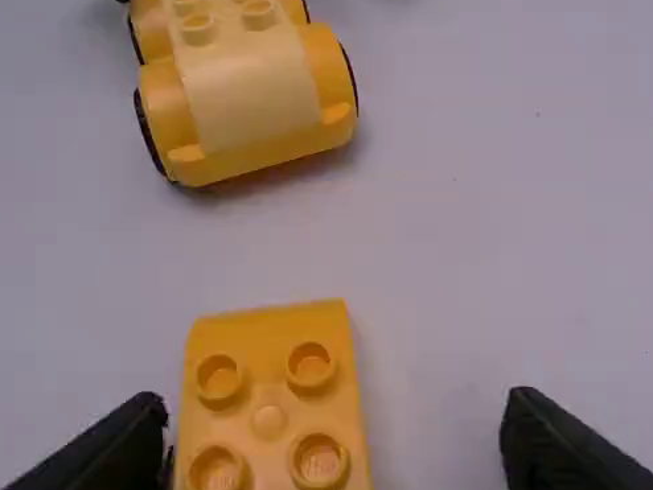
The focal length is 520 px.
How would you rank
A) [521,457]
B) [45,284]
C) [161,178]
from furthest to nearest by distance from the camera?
[161,178] → [45,284] → [521,457]

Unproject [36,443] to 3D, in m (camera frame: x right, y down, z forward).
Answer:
(-0.063, 0.043, 0.113)

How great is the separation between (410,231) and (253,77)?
0.057m

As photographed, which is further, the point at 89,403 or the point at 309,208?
the point at 309,208

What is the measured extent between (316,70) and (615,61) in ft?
0.370

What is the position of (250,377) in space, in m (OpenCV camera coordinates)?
(-0.014, 0.024, 0.094)

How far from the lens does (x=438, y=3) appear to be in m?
0.214

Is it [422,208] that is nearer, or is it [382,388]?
[382,388]

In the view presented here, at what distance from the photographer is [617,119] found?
0.158 m

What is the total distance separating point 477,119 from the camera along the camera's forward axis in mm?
165

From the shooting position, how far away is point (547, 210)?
0.455 feet

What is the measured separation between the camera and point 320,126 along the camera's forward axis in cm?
13.9

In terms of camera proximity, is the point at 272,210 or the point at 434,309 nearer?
the point at 434,309

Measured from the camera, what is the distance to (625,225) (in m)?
0.133

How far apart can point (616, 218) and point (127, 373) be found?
129 mm

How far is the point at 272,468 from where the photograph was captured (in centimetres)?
8.4

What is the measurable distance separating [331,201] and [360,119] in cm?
3.8

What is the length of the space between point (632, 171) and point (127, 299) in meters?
0.143

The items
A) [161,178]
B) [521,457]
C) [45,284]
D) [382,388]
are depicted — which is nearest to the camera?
[521,457]

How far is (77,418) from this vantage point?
0.116 meters

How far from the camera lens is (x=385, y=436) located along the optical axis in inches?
4.19

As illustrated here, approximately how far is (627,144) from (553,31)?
0.218 ft

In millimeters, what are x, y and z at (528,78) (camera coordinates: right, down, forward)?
(70, -58, 176)
